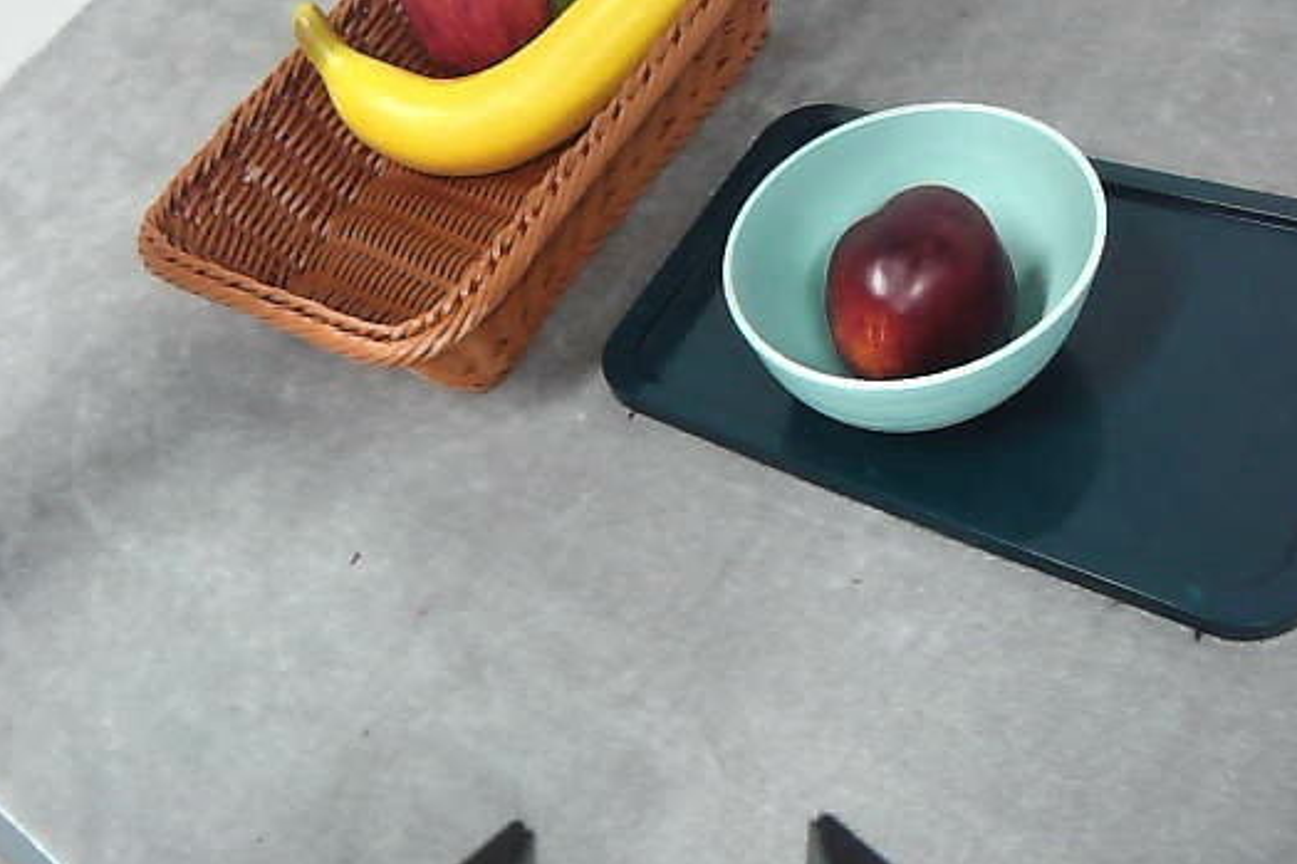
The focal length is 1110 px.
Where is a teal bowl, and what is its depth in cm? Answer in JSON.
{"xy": [1018, 370], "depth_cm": 33.9}
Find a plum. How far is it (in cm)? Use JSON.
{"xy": [919, 276], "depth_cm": 35.0}
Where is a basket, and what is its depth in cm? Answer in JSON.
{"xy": [387, 233], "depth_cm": 52.1}
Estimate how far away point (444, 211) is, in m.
0.516
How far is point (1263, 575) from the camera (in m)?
0.330
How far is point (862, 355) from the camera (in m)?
0.368
